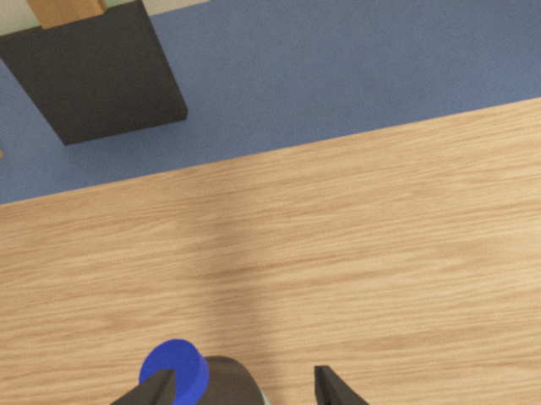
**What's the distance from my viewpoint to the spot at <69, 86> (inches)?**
roughly 90.9 in

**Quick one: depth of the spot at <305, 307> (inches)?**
roughly 15.2 in

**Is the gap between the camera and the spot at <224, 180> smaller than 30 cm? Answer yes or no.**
no

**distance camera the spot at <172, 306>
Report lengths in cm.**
roughly 42.2 cm

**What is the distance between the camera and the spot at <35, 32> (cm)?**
roughly 208.8 cm

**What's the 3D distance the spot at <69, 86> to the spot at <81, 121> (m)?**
roughly 0.245 m

